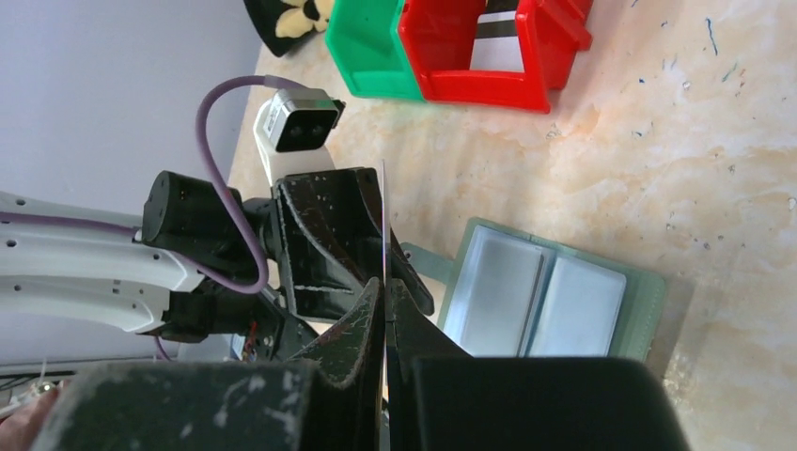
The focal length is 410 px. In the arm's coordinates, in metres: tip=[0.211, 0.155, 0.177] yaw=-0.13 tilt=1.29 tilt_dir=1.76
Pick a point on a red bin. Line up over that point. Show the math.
Red bin: at (438, 21)
Going straight down, the gripper lands at: (569, 307)
Offset right in the picture ≈ -0.062 m
Offset up in the picture ≈ 0.229 m
Picture right, in the arm's axes = (cos(yaw), sin(yaw)) = (cos(-0.13), sin(-0.13)) = (0.992, -0.130)
Picture up, in the arm's axes = (-sin(yaw), cos(yaw)) = (0.130, 0.992)
Move = offset right · picture right + offset up · picture up = -0.062 · (0.992, -0.130) + 0.229 · (0.130, 0.992) = (-0.032, 0.235) m
New position = tip + move = (0.211, 0.155) + (-0.032, 0.235) = (0.179, 0.390) m
Length of the move = √((-0.032)² + 0.235²) = 0.237 m
Already lined up (within 0.02 m)? 0.237 ≥ 0.02, so no
